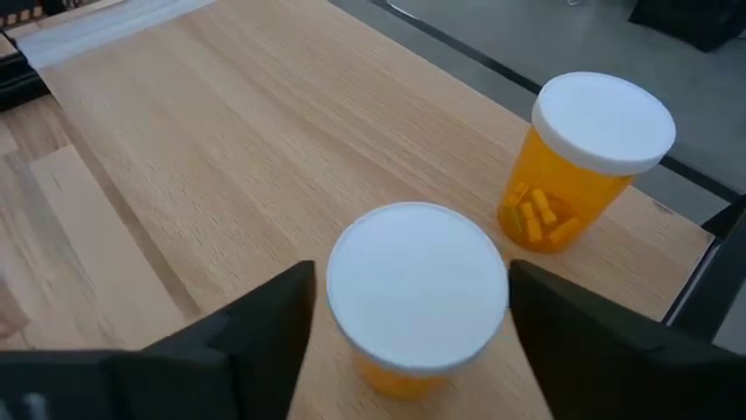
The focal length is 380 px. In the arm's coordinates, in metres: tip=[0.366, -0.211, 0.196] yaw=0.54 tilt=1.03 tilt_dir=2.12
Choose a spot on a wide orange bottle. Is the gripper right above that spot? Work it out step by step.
Wide orange bottle: at (414, 302)
Going straight down, the gripper lands at: (414, 276)
Gap right in the image: about -0.003 m
Gap up in the image: about -0.016 m
Image right, in the arm's axes = (cos(yaw), sin(yaw)) = (cos(0.54), sin(0.54)) = (0.858, 0.514)
Image up, in the arm's axes = (-sin(yaw), cos(yaw)) = (-0.514, 0.858)
Move = gap right * image right + gap up * image up = -0.003 * (0.858, 0.514) + (-0.016) * (-0.514, 0.858) = (0.006, -0.015) m
New position = tip + move = (0.366, -0.211) + (0.006, -0.015) = (0.372, -0.226) m
Length of the move = sqrt(0.006^2 + (-0.015)^2) = 0.016 m
Lined up (within 0.02 m)? 0.016 < 0.02, so yes
